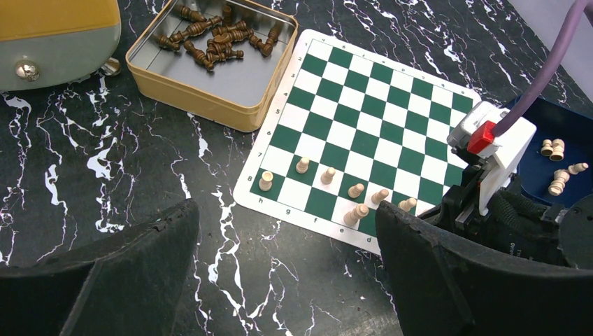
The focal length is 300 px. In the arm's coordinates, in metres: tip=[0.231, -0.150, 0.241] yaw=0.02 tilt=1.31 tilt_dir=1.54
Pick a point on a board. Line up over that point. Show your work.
Board: pixel (365, 115)
Going straight down, the gripper lands at: (252, 265)
Gap right in the image ~ 0.161 m
Gap up in the image ~ 0.226 m
Image right, in the arm's axes = (cos(yaw), sin(yaw)) = (cos(0.02), sin(0.02)) = (1.000, 0.020)
Image up, in the arm's axes = (-sin(yaw), cos(yaw)) = (-0.020, 1.000)
Move = gap right * image right + gap up * image up = 0.161 * (1.000, 0.020) + 0.226 * (-0.020, 1.000) = (0.156, 0.229) m
Goal = tip + move = (0.231, -0.150) + (0.156, 0.229) = (0.387, 0.079) m
Distance to move = sqrt(0.156**2 + 0.229**2) = 0.277 m
Lined up before the move (within 0.02 m)? 0.277 >= 0.02, so no
